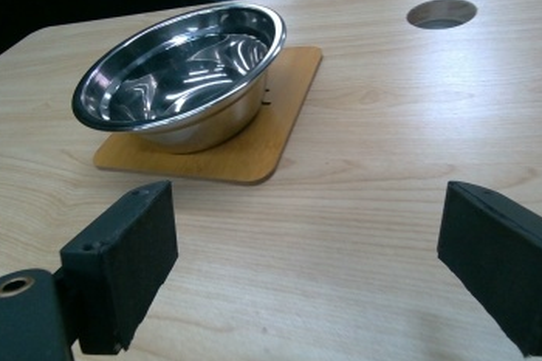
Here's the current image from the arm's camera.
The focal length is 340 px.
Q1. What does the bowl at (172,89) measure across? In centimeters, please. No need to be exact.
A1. 11

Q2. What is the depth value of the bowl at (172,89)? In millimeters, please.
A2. 249

